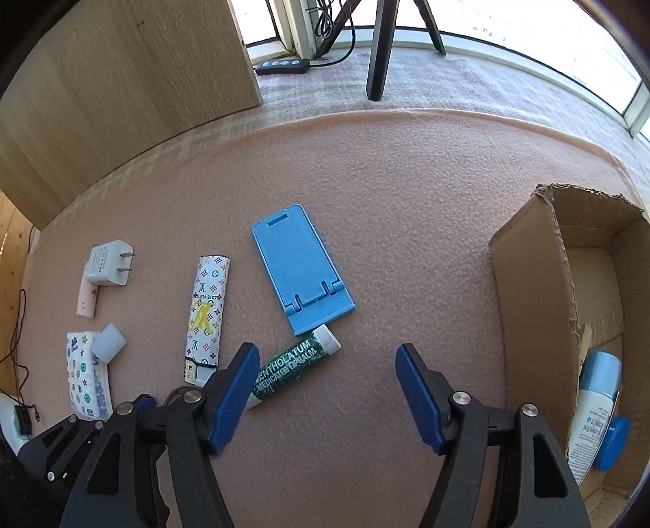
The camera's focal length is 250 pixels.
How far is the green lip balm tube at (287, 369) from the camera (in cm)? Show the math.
True span ≈ 1.5 cm
Endpoints: (277, 355), (294, 379)
Apparent span = √((294 - 277)² + (379 - 355)²) = 29 px
Depth = focal length × true span / apparent span = 250 × 1.5 / 29 = 12.9 cm
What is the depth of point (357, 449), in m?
0.115
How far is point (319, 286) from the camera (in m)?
0.137
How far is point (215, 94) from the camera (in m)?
0.179
